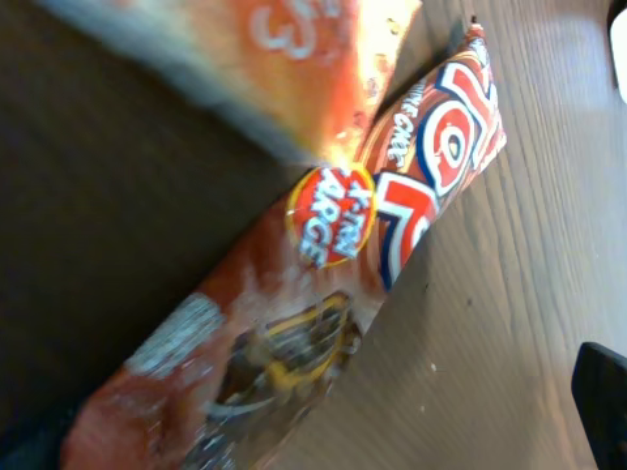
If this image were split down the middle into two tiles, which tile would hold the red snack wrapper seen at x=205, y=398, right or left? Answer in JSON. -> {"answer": "left"}
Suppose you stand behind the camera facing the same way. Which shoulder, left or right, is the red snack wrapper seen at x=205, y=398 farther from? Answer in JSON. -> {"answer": "right"}
